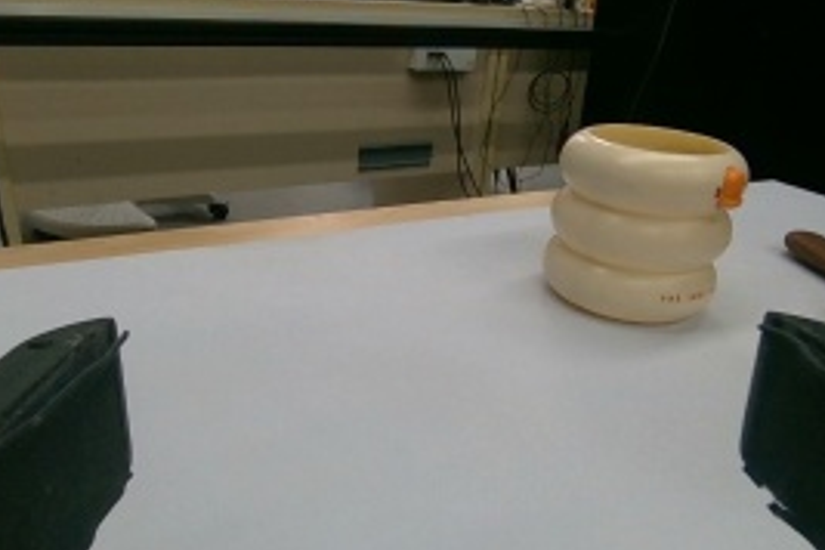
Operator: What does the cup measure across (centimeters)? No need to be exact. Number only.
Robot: 10
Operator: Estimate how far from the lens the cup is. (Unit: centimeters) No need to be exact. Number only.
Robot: 36
